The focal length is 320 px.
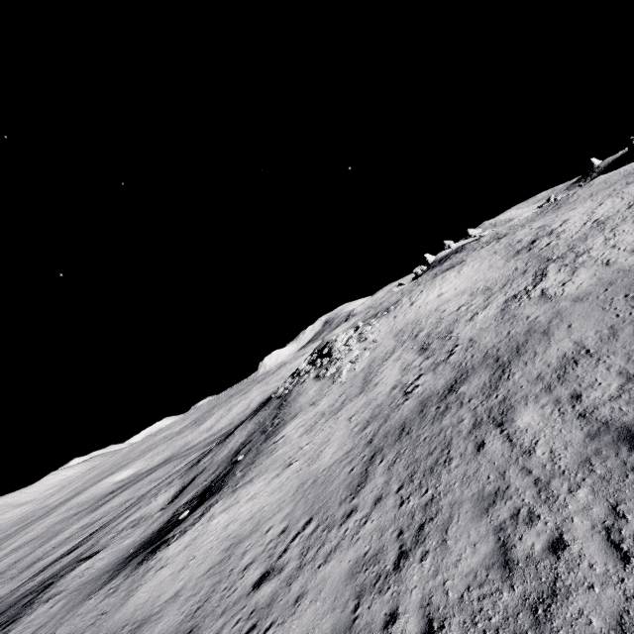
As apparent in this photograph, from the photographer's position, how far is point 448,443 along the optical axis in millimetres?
12086

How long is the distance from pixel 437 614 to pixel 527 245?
3094 centimetres

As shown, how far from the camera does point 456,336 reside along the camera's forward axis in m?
20.7

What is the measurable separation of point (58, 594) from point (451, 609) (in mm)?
27194

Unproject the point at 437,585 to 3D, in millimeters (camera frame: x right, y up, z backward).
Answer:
(2867, -6406, -7551)

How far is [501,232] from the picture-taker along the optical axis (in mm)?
50750

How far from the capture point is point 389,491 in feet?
38.1

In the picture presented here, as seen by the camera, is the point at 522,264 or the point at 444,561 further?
the point at 522,264

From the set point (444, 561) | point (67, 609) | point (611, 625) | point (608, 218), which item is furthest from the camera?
point (608, 218)

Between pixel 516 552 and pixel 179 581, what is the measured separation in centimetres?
1409

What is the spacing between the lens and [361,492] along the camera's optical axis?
12.6 m

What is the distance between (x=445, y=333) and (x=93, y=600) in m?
25.3

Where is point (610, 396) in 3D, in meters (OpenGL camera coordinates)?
(8.89, -2.41, -9.59)

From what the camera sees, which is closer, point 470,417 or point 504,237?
point 470,417

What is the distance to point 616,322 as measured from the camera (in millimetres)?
12430

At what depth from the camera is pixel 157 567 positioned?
1619 cm

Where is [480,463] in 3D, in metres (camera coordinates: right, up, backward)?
(5.33, -4.75, -10.30)

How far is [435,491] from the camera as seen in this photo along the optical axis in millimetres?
10352

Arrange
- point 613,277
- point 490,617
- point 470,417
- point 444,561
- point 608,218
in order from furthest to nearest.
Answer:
point 608,218
point 613,277
point 470,417
point 444,561
point 490,617

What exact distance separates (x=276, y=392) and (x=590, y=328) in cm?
3246

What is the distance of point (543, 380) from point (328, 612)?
34.6 ft

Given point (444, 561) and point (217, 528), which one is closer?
point (444, 561)

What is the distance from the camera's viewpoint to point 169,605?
12891 millimetres
